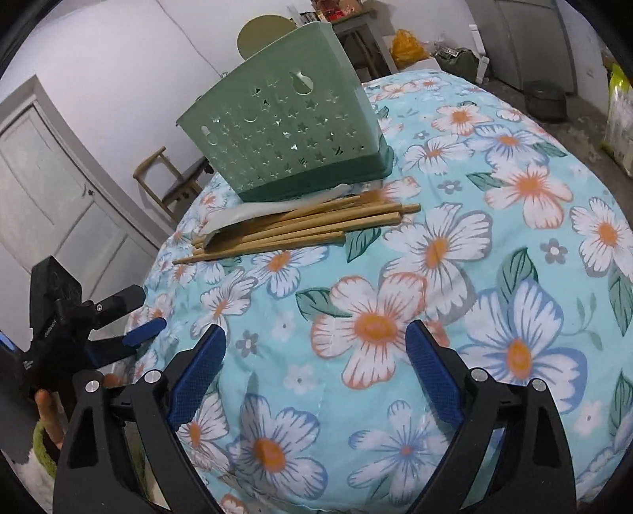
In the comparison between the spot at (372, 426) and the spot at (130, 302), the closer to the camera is the spot at (372, 426).
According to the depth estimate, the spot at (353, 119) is 16.4 cm from the camera.
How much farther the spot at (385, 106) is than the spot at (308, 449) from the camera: 17.3 cm.
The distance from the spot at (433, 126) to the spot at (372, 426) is 25.4 cm.
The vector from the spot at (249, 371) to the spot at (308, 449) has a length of 6.1 cm.
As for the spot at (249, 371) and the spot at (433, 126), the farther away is the spot at (433, 126).
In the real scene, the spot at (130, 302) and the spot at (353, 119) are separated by 22.0 cm, point to point.
